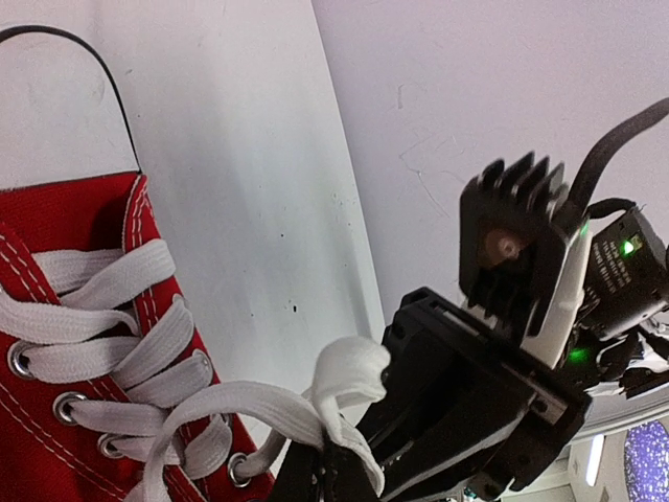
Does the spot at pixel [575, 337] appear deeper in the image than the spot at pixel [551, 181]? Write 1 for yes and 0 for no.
1
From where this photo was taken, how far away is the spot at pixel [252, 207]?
24 centimeters.
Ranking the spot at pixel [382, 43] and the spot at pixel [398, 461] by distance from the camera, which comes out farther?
The spot at pixel [382, 43].
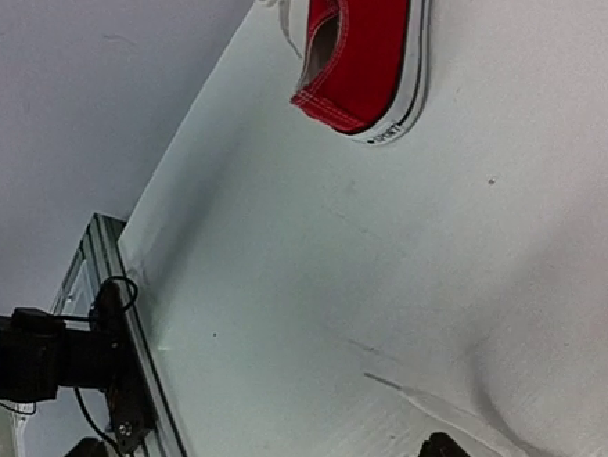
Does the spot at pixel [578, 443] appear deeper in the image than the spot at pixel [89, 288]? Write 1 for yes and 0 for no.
0
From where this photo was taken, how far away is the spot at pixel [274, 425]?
32 centimeters.
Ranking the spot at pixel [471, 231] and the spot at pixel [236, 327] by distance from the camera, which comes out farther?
The spot at pixel [236, 327].
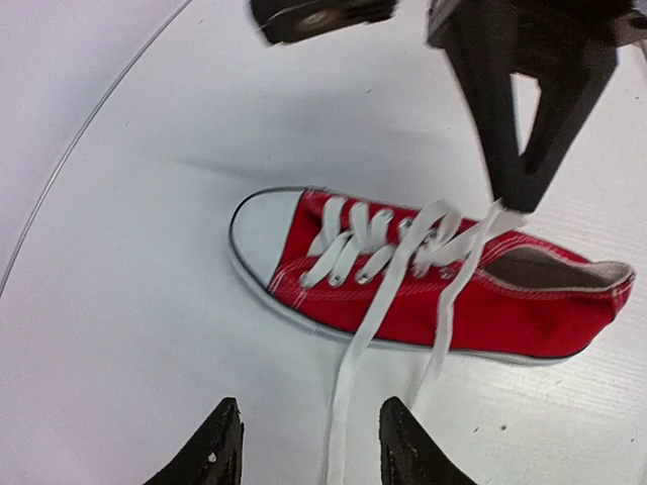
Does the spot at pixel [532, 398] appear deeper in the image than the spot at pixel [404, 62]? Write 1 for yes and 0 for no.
0
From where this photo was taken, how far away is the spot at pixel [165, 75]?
40 centimeters.
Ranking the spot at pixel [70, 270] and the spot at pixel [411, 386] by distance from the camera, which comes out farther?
The spot at pixel [70, 270].
